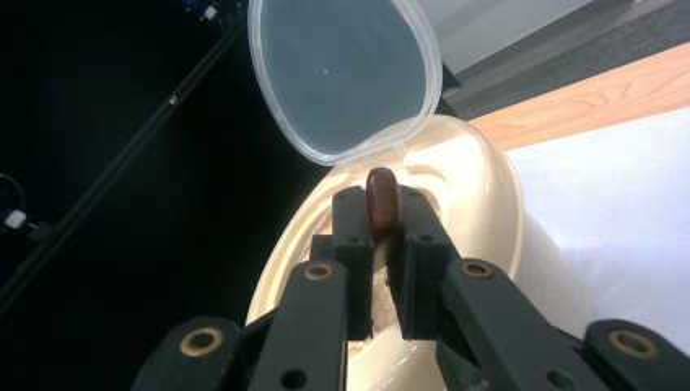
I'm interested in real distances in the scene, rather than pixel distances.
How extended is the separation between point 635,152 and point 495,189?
199mm

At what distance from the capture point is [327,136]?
0.268 m

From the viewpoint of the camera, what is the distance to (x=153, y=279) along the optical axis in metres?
1.079

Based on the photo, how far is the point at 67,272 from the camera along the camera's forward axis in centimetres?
96.1

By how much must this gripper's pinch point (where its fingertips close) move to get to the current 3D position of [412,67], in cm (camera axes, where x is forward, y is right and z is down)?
(6.2, 2.5, -7.0)

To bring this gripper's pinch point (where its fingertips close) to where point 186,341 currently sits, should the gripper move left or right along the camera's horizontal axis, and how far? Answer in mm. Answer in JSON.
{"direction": "left", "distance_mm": 34}

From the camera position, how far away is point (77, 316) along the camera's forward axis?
971 millimetres

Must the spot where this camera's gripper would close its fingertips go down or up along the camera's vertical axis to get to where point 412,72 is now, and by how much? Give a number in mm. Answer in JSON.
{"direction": "up", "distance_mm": 68}

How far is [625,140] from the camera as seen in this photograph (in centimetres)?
28.1

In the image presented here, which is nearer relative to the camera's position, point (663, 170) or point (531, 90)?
point (663, 170)

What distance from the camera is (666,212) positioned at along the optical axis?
22.8 centimetres

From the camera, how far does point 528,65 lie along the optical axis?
1642mm

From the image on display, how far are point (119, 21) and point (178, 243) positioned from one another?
27.85 inches

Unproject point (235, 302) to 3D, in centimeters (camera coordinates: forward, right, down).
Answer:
(119.7, -37.0, 36.3)

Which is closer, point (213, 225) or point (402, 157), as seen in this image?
point (402, 157)

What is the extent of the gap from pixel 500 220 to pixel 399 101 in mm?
90

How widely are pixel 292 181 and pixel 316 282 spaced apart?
4.214ft

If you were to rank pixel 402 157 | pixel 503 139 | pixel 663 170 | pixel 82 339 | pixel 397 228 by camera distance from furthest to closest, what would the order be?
pixel 82 339, pixel 503 139, pixel 663 170, pixel 402 157, pixel 397 228

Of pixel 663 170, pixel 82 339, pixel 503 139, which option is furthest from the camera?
pixel 82 339

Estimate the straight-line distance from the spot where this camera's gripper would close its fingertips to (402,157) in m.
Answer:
0.106

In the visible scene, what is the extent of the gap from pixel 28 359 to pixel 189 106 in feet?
2.679

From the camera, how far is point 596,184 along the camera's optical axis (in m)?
0.278

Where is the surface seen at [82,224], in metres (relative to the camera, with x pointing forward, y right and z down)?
(0.984, -0.735, 0.081)

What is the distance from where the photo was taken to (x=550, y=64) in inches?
60.05

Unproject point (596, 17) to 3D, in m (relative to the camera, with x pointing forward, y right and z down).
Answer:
(1.455, 1.045, -0.738)

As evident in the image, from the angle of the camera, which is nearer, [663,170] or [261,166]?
[663,170]

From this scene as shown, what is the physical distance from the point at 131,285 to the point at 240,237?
35.0 cm
